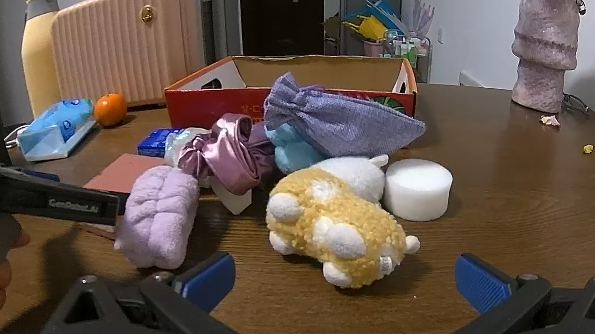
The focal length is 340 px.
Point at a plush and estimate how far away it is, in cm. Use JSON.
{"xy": [341, 225], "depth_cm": 19.4}
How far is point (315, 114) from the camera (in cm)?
26.5
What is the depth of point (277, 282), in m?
0.220
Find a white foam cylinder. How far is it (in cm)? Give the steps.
Pixel: (419, 184)
Edges: (384, 188), (450, 192)
Apparent span = √((450 − 384)² + (192 − 188)²) = 66 px
Real span ≈ 5.5 cm
Depth = focal length × real span ÷ apparent span = 340 × 5.5 ÷ 66 = 28.3 cm
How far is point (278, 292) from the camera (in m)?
0.212
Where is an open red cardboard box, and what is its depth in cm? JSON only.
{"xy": [200, 102], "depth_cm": 39.3}
